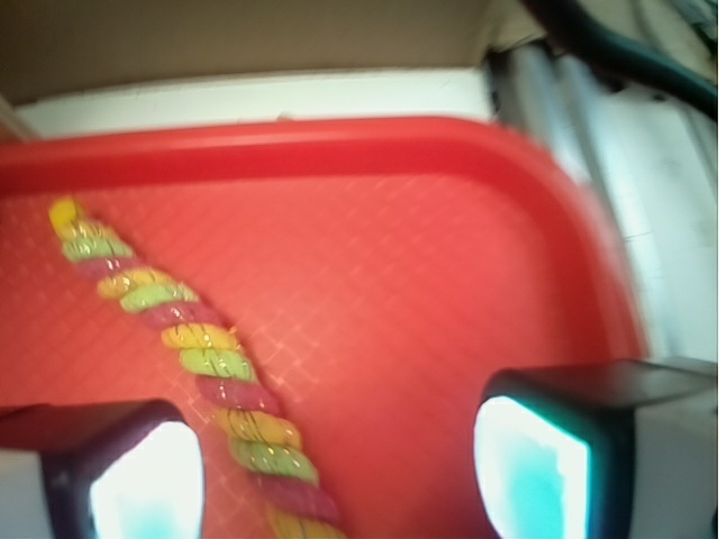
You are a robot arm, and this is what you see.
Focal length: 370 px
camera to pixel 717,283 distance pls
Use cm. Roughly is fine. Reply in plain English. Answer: The depth of pixel 717,283 is 15 centimetres.
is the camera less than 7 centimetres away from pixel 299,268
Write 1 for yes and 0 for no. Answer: 0
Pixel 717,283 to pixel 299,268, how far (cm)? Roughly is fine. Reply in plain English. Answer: A string stretched from pixel 717,283 to pixel 299,268 would measure 18 centimetres.
